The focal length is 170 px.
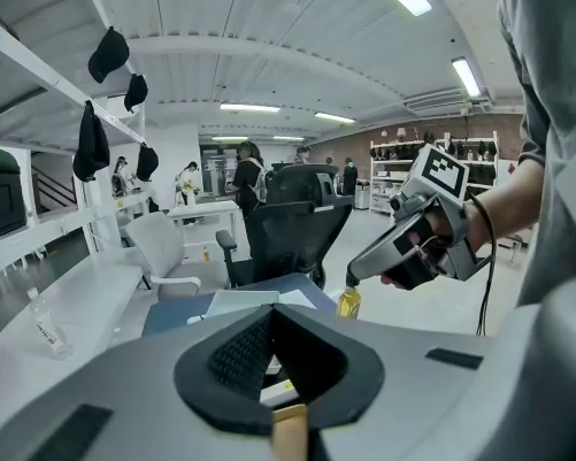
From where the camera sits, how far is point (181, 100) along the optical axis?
2.619 meters

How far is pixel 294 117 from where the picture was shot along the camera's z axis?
405.9cm

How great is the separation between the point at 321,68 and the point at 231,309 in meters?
3.091

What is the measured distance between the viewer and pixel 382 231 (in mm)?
3183

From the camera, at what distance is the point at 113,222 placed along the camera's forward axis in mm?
1071

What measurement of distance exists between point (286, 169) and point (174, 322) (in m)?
0.635

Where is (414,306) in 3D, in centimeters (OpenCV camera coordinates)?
(115.6, 70.3, 136.6)

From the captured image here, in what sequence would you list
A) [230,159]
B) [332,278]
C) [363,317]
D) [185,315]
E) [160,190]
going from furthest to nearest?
[230,159] → [160,190] → [332,278] → [363,317] → [185,315]

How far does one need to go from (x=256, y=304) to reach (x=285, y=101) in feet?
14.141

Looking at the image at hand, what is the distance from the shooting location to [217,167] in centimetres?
418.8

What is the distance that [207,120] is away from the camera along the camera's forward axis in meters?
3.650

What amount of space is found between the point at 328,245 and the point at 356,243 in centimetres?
207.9

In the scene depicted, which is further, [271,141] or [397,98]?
[271,141]

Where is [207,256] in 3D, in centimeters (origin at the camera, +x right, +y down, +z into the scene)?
(-102.9, 35.7, 208.2)

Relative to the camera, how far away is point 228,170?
4.281m

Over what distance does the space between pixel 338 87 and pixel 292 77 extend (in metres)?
0.985

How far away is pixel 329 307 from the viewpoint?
556mm

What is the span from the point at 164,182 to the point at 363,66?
15.928 ft

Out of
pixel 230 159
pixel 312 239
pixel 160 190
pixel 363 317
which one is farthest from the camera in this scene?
pixel 230 159

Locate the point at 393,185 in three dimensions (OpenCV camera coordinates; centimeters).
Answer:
(252.6, -101.5, 374.1)

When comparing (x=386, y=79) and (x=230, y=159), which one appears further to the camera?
(x=230, y=159)

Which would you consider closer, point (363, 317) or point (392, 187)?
point (363, 317)

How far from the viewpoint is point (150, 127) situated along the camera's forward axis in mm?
3116
